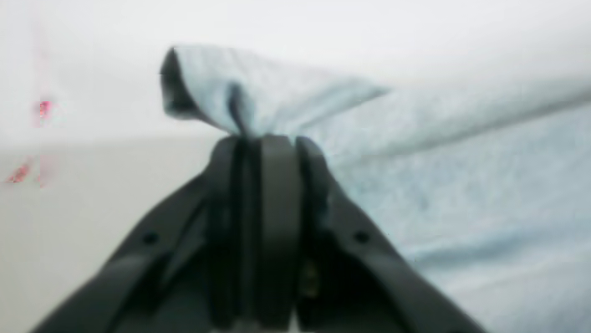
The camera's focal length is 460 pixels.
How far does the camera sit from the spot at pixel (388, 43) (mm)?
224 mm.
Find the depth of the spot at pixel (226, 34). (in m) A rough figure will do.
Close to 0.24 m.
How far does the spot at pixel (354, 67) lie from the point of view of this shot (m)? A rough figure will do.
About 0.22 m.
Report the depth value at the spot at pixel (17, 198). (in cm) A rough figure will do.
About 23 cm from the camera.
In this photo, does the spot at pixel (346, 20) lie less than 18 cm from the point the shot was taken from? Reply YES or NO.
NO
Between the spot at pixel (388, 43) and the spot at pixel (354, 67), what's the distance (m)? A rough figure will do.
About 0.02 m.
